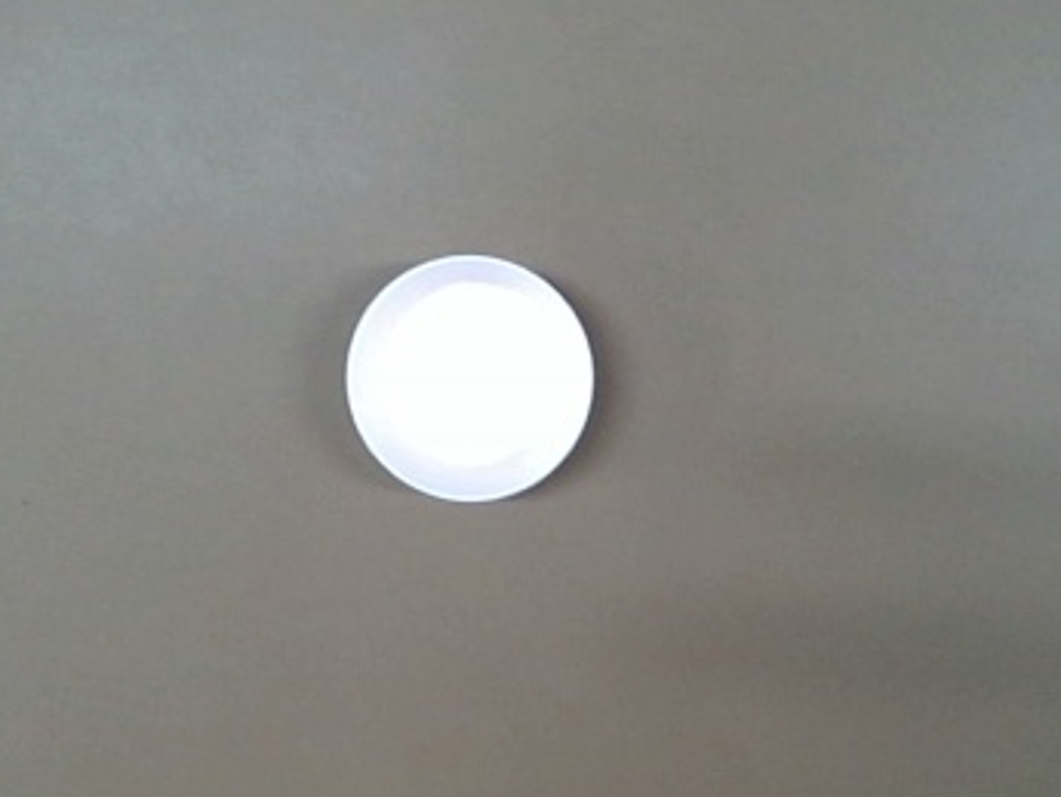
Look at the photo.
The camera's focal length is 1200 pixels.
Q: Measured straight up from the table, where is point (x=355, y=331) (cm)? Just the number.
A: 2.3
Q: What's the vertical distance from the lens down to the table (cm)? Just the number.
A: 62.8
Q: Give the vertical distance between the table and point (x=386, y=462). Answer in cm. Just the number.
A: 2.4
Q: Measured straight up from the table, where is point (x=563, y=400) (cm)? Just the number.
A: 1.8
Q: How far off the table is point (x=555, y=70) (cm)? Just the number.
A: 0.0
